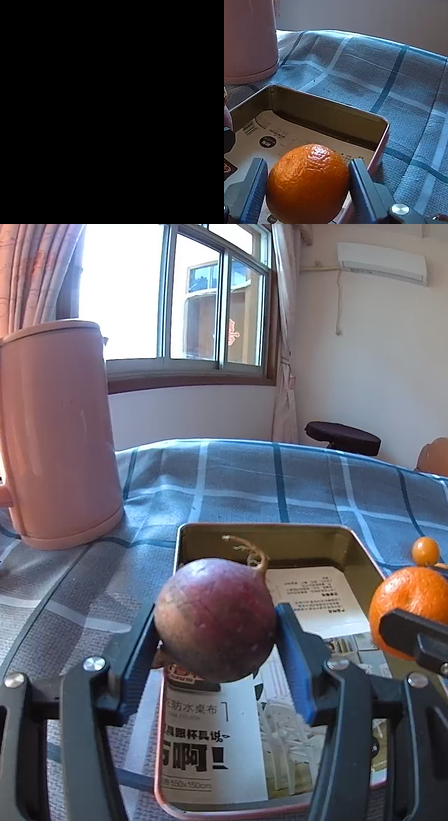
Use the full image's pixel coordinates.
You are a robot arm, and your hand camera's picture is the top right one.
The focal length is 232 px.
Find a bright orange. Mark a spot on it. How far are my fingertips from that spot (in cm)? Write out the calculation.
Where the fingertips would meet: at (307, 168), depth ≈ 12.9 cm
Bright orange: at (308, 186), depth ≈ 9.9 cm
Forward = object depth − fingertip depth = 9.9 − 12.9 = -3.0 cm
Right of the fingertips ≈ 0.0 cm
Down from the fingertips ≈ 0.0 cm
Straight-line distance = √(forward² + right² + down²) = √((-3.0)² + 0.0² + 0.0²) = 3.0 cm
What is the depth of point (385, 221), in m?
0.071
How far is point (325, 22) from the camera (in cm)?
120.0
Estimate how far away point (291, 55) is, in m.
0.447
